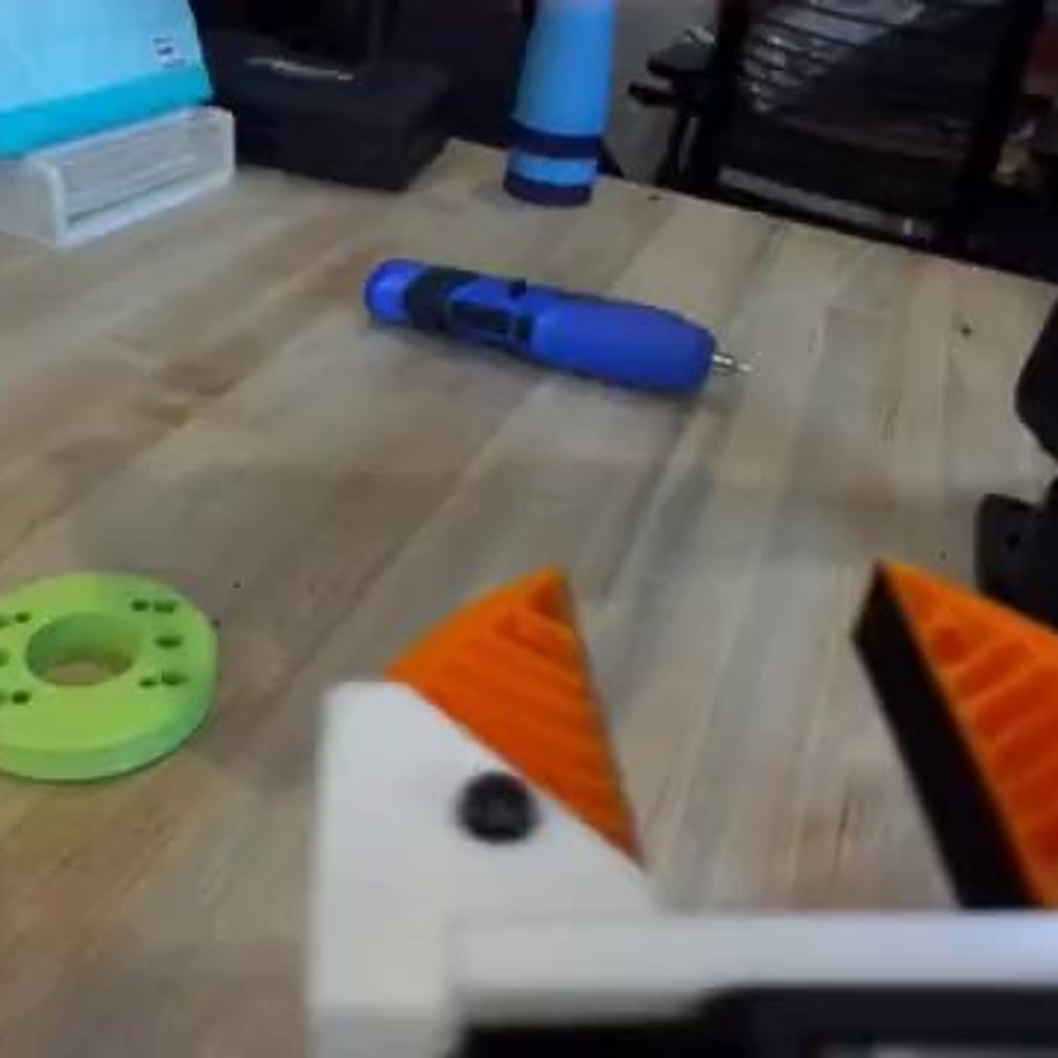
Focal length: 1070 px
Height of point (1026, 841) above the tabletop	8.7 inches
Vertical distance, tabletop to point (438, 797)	8.5 inches
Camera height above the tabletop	11.3 inches
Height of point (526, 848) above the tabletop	8.6 inches
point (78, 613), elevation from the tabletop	0.8 inches
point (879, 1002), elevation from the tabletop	8.8 inches
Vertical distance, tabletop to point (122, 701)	0.8 inches
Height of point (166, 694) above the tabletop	0.8 inches
